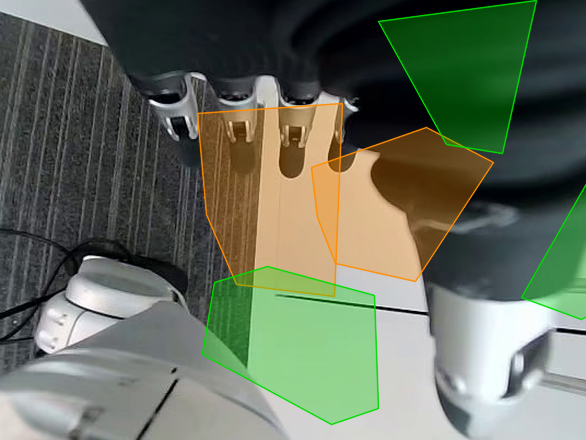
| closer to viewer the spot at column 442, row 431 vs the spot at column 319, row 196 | The spot at column 442, row 431. |
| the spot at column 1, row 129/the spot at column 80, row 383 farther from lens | The spot at column 1, row 129. |
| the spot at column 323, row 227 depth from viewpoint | 0.49 m. |
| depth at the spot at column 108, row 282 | 0.30 m. |
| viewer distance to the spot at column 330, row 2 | 0.05 m. |
